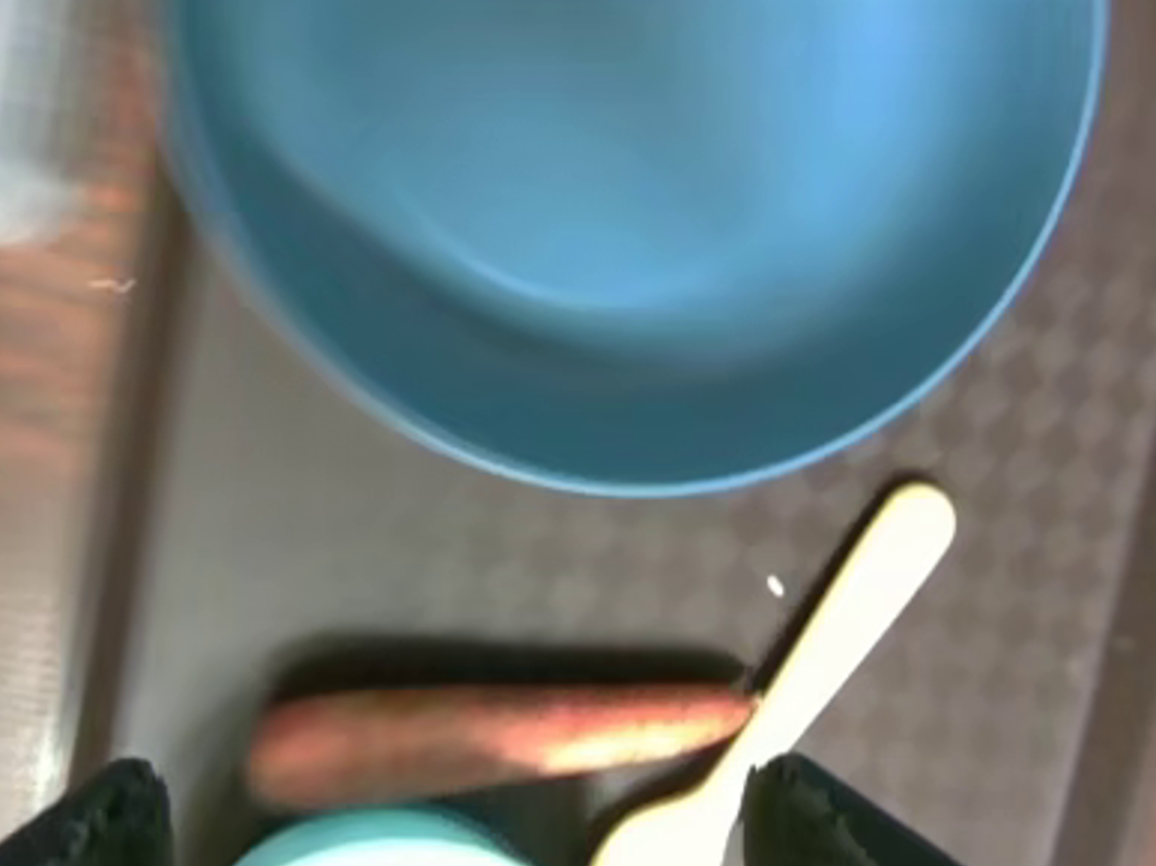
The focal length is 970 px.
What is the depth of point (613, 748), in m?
0.249
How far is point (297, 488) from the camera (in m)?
0.246
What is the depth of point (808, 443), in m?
0.215
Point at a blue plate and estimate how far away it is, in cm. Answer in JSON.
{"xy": [625, 174], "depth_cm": 24.8}
